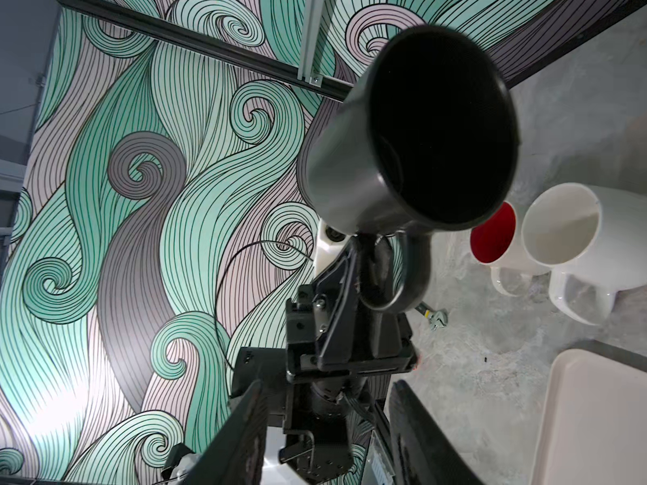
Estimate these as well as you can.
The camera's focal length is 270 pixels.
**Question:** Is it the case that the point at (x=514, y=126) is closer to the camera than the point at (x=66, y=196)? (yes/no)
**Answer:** yes

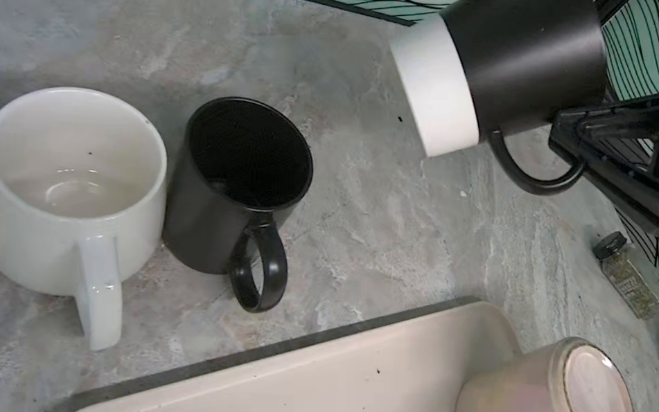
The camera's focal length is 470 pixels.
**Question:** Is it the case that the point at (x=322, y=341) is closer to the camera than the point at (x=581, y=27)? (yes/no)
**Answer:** no

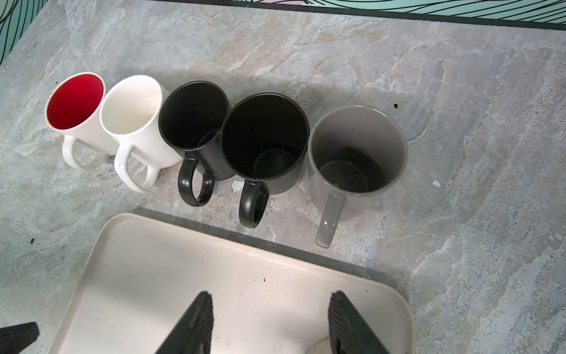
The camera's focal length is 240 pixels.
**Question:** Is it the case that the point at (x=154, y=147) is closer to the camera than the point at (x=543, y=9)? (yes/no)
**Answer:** yes

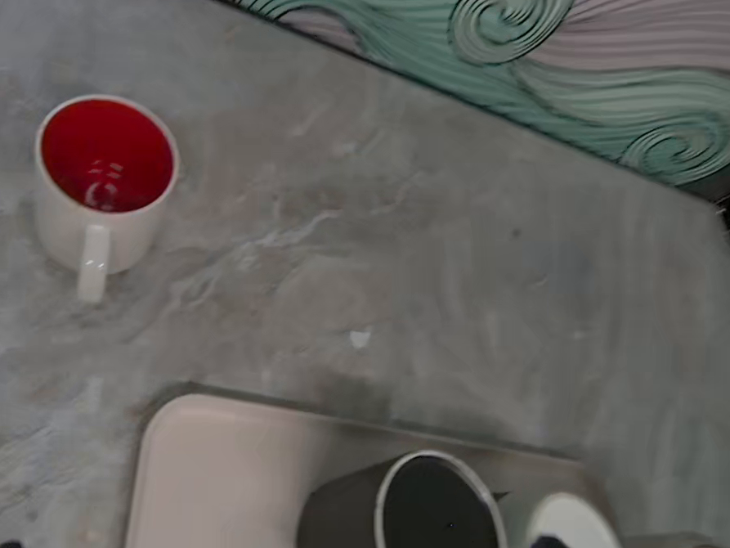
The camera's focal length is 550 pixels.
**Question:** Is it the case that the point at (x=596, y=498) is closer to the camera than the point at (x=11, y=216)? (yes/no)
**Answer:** no

